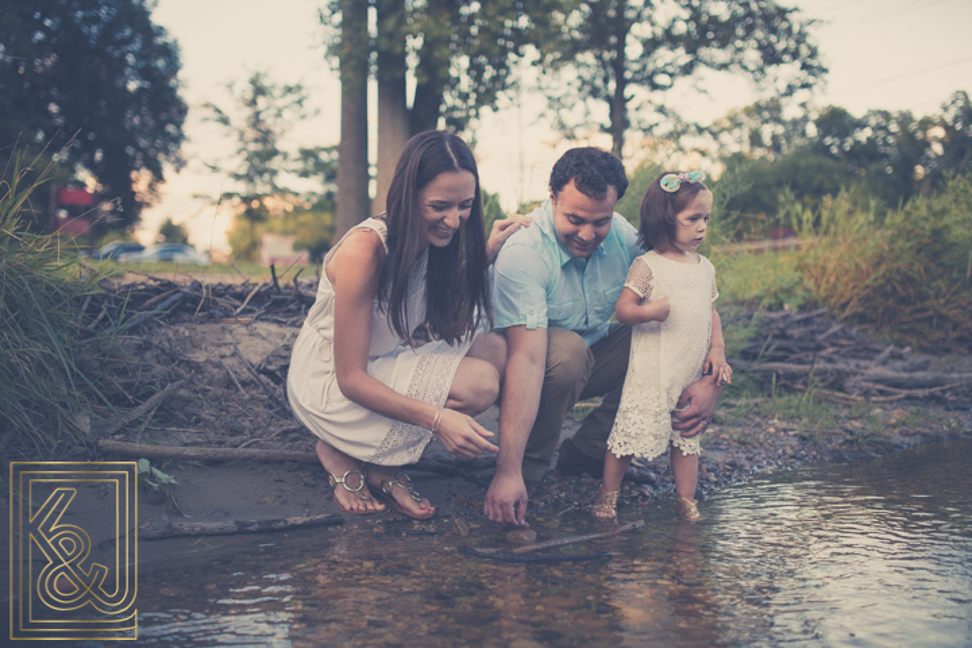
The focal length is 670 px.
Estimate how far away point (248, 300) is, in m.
3.775
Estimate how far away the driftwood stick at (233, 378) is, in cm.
318.4
